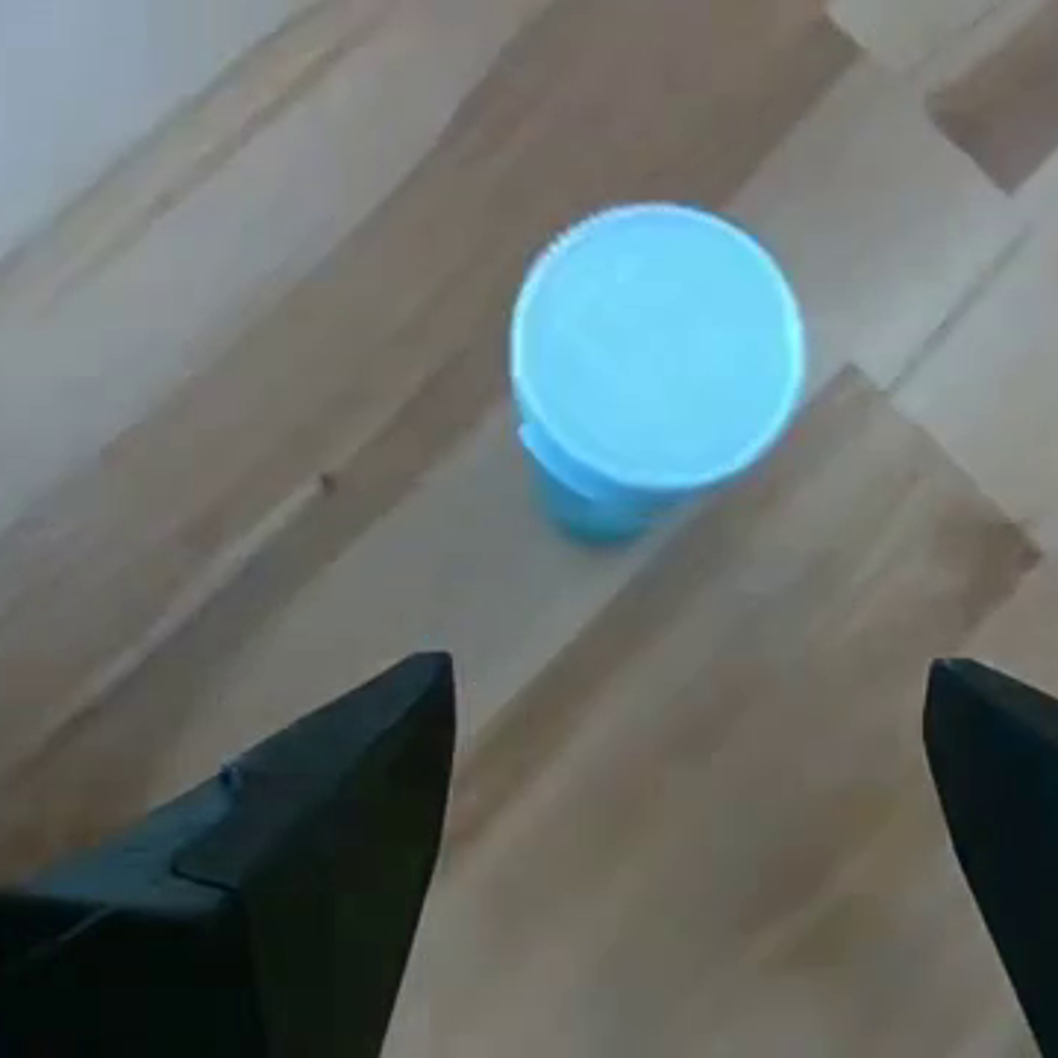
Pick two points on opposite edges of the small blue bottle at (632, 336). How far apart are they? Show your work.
Physical span ~ 2.5 cm
Edge pixels: (571, 230), (718, 484)
Span in the image = sqrt((718 - 571)**2 + (484 - 230)**2) = 293 px
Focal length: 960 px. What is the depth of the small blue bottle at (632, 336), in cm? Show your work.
Distance from the camera = focal length * physical span / span in the image = 960 * 2.5 / 293 = 8.2 cm
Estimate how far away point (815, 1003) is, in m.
0.145
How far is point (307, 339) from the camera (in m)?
0.145
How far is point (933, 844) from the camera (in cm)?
14.9
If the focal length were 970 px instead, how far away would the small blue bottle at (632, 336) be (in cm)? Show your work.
Distance from the camera = focal length * physical span / span in the image = 970 * 2.5 / 293 = 8.3 cm
